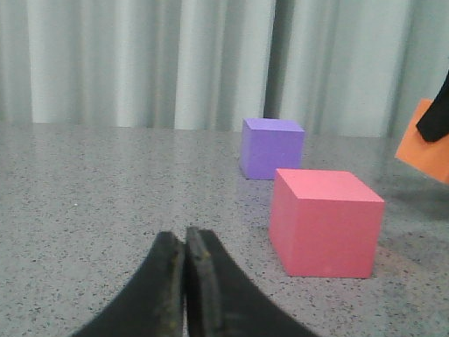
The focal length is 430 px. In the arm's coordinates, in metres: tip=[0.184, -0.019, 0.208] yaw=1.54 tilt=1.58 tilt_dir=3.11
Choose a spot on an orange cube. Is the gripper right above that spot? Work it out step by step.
Orange cube: pixel (438, 159)
Spot straight below the gripper: below the image
Gap right in the image ~ 0.234 m
Gap up in the image ~ 0.261 m
Image right, in the arm's axes = (cos(yaw), sin(yaw)) = (cos(1.54), sin(1.54)) = (0.031, 1.000)
Image up, in the arm's axes = (-sin(yaw), cos(yaw)) = (-1.000, 0.031)
Move = gap right * image right + gap up * image up = 0.234 * (0.031, 1.000) + 0.261 * (-1.000, 0.031) = (-0.254, 0.242) m
Target = tip + move = (0.184, -0.019) + (-0.254, 0.242) = (-0.070, 0.223) m
Distance to move = sqrt((-0.254)**2 + 0.242**2) = 0.351 m
Lined up (within 0.02 m)? 0.351 >= 0.02, so no
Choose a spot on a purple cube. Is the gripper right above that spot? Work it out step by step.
Purple cube: pixel (271, 141)
Spot straight below the gripper: below the image
Gap right in the image ~ 0.110 m
Gap up in the image ~ 0.358 m
Image right, in the arm's axes = (cos(yaw), sin(yaw)) = (cos(1.54), sin(1.54)) = (0.031, 1.000)
Image up, in the arm's axes = (-sin(yaw), cos(yaw)) = (-1.000, 0.031)
Move = gap right * image right + gap up * image up = 0.110 * (0.031, 1.000) + 0.358 * (-1.000, 0.031) = (-0.355, 0.121) m
Target = tip + move = (0.184, -0.019) + (-0.355, 0.121) = (-0.171, 0.102) m
Distance to move = sqrt((-0.355)**2 + 0.121**2) = 0.375 m
Lined up (within 0.02 m)? 0.375 >= 0.02, so no
